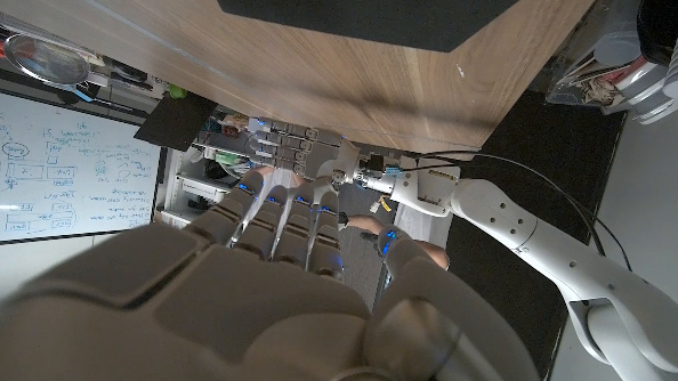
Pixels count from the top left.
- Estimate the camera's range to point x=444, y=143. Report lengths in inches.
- ~23.6 in
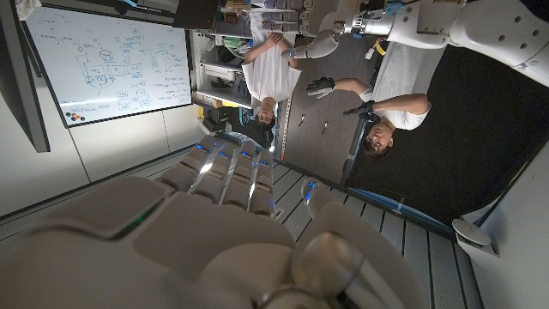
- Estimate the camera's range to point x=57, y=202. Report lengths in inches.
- ~68.7 in
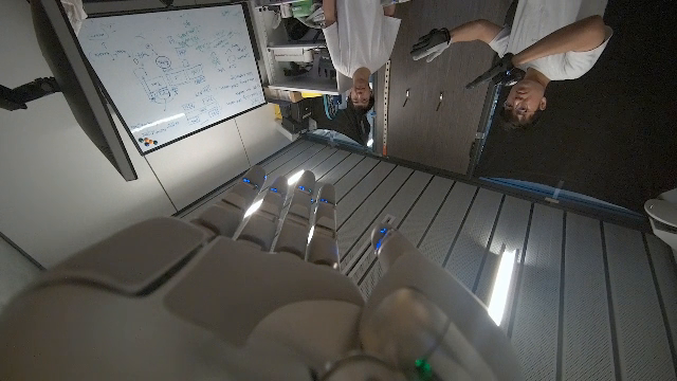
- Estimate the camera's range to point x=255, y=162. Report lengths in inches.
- ~105.4 in
